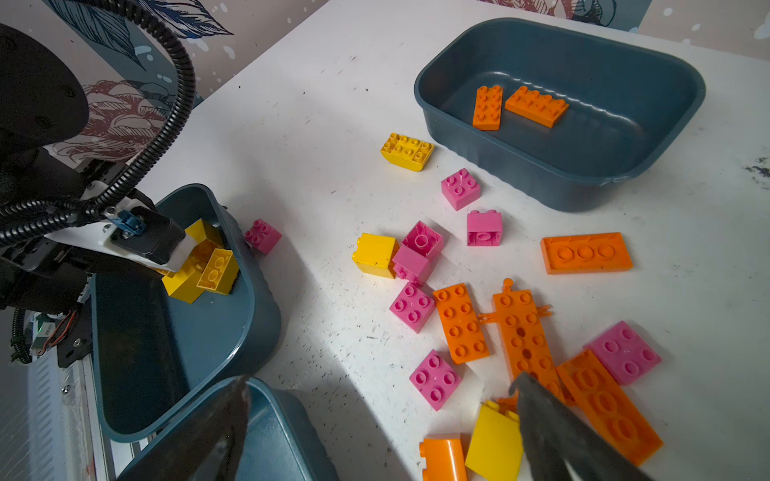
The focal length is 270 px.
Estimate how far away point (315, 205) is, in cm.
36.6
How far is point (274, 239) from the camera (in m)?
0.350
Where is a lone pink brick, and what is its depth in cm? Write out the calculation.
Location: (263, 235)
Edge pixels: (250, 228), (274, 246)
Size in pixels = √((274 − 250)² + (246 − 228)²) = 30 px
True size ≈ 3.7 cm
Distance = focal length × true size / size in pixels = 270 × 3.7 / 30 = 33.3 cm
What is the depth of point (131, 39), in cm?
51.1
